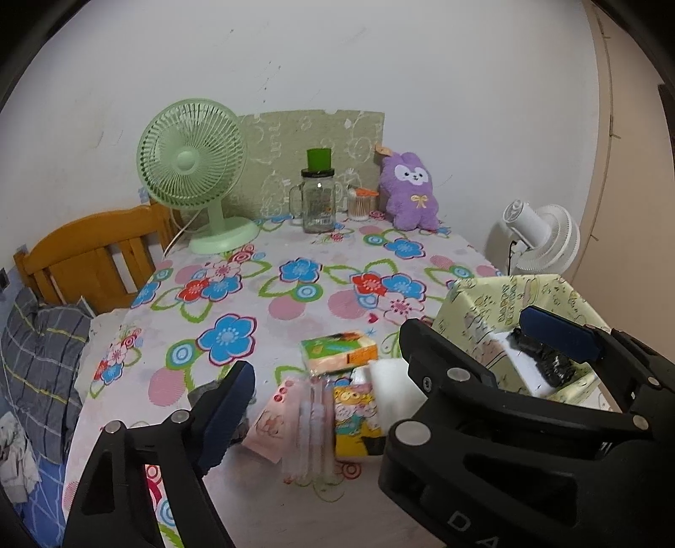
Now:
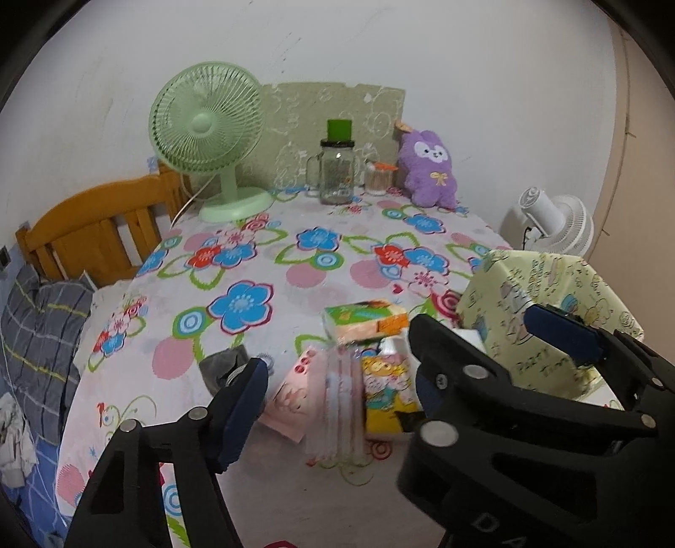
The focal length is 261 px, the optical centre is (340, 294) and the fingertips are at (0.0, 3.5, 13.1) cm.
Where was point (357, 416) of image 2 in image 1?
[327, 441]
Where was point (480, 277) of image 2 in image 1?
[447, 307]
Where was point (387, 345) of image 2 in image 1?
[357, 374]
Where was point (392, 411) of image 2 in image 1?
[359, 436]
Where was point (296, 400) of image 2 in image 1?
[274, 426]
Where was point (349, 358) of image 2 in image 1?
[321, 388]
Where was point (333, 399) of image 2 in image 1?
[305, 425]
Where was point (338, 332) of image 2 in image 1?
[311, 365]
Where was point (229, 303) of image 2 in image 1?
[216, 336]
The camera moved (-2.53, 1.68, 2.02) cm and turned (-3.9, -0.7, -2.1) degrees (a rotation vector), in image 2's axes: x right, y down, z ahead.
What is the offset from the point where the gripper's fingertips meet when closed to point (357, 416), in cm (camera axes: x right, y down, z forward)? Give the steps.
In image 1: (327, 441)
Lens distortion: too large to triangulate
Depth by eye: about 18.5 cm
Right of the camera: about 1.3 cm
Down from the camera: about 9.4 cm
From the fingertips = (right, down, depth) - fingertips = (1.3, 9.4, 18.5) - (0.0, 3.5, 13.1) = (1.3, 5.9, 5.4) cm
Would the fingertips close on that exact spot? no
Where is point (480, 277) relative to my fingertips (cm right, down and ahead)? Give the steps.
In image 1: (447, 307)
Lens distortion: too large to triangulate
Depth by eye: about 22.9 cm
Right of the camera: about 13.7 cm
Down from the camera: about -1.7 cm
From the fingertips = (right, down, depth) - fingertips = (13.7, -1.7, 22.9) - (0.0, 3.5, 13.1) = (13.7, -5.2, 9.8) cm
Would the fingertips close on that exact spot? no
